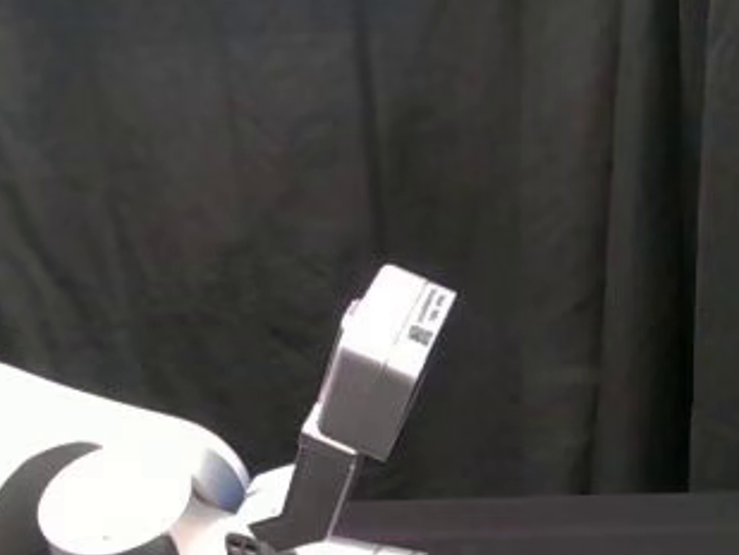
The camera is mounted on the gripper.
depth from camera for the spot at 426,142
Give it in millimetres. Just the number.
=> 1163
900 mm — is the spot at 278,15 closer than that to the camera?
=> no
From where the camera is, is the spot at 434,264 the more distant one compared to the spot at 529,510?
=> yes
depth of the spot at 393,257
Give it in millimetres. Just the number.
=> 1202
